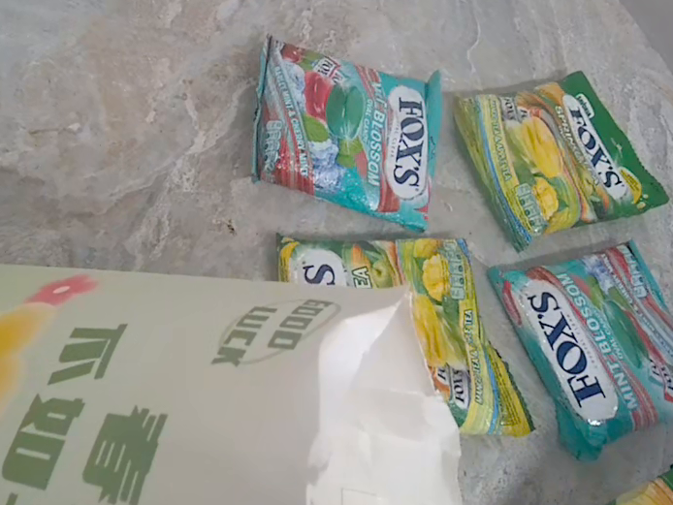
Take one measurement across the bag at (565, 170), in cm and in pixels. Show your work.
True size ≈ 12.4 cm
Edge pixels: (539, 86), (581, 223)
Apparent size = √((581 − 539)² + (223 − 86)²) = 143 px
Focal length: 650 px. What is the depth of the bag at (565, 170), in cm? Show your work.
Distance = focal length × true size ÷ apparent size = 650 × 12.4 ÷ 143 = 56.4 cm
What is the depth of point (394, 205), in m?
0.492
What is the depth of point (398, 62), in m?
0.579
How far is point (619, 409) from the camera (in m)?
0.467
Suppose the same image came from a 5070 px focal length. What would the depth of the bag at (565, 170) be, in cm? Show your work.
Distance = focal length × true size ÷ apparent size = 5070 × 12.4 ÷ 143 = 439.6 cm
